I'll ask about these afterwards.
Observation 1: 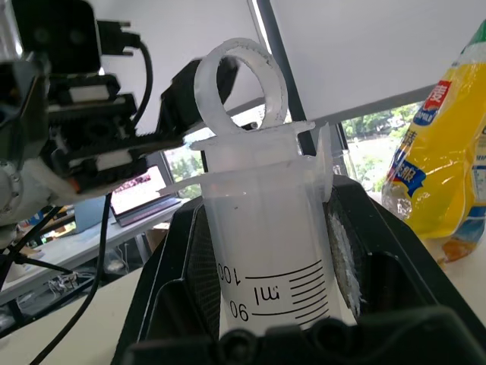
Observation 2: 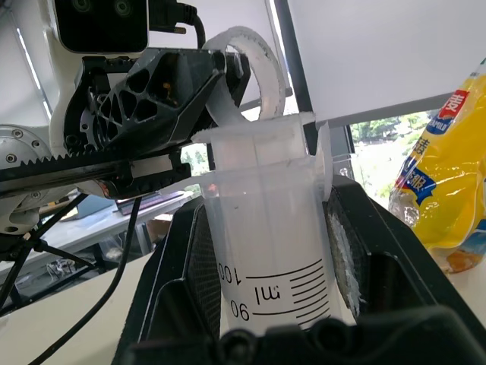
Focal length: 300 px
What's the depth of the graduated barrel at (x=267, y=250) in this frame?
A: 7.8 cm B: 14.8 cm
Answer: A: 7.8 cm
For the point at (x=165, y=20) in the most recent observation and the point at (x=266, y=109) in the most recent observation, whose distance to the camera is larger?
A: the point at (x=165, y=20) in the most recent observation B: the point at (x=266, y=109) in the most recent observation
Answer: A: the point at (x=165, y=20) in the most recent observation
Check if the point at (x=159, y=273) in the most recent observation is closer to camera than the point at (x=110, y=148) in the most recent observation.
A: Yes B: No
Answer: A: Yes
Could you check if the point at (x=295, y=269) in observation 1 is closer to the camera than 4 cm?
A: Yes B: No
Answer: B: No
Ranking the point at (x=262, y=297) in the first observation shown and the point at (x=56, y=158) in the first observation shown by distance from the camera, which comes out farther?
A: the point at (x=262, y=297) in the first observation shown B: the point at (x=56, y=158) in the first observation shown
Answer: B: the point at (x=56, y=158) in the first observation shown
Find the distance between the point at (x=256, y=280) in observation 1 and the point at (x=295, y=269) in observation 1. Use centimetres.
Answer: 1.0 cm.
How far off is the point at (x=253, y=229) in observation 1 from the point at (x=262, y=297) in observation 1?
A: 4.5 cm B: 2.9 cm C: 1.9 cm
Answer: C: 1.9 cm
